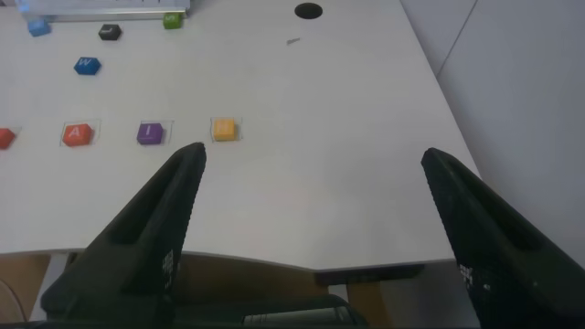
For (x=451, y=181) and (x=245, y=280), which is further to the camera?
(x=245, y=280)

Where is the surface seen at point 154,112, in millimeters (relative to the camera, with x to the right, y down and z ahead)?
(-219, -89, 478)

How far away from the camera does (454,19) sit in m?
0.47

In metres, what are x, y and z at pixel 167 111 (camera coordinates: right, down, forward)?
(-0.198, -0.092, 0.479)

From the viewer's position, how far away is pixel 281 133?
455 millimetres

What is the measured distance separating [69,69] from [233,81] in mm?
304

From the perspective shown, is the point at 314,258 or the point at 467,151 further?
the point at 467,151

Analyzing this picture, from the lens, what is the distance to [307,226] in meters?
0.38

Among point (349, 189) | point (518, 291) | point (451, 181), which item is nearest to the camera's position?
point (518, 291)

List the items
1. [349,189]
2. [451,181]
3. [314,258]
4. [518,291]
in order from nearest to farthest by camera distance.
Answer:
[518,291], [451,181], [314,258], [349,189]

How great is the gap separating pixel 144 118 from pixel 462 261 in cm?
48.6

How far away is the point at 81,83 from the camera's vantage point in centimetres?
51.3

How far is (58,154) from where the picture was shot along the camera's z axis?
437mm

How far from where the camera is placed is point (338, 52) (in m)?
0.55

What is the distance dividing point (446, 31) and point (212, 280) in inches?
21.02

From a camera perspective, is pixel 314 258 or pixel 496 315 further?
pixel 314 258

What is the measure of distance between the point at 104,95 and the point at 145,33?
6.62 inches

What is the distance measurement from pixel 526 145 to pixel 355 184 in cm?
21.7

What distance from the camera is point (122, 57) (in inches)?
21.53

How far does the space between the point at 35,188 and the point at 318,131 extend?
16.16 inches

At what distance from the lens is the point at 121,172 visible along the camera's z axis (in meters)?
0.42

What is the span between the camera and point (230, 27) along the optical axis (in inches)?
23.15

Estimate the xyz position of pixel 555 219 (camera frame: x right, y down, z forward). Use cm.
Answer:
(30.8, 6.0, 34.1)
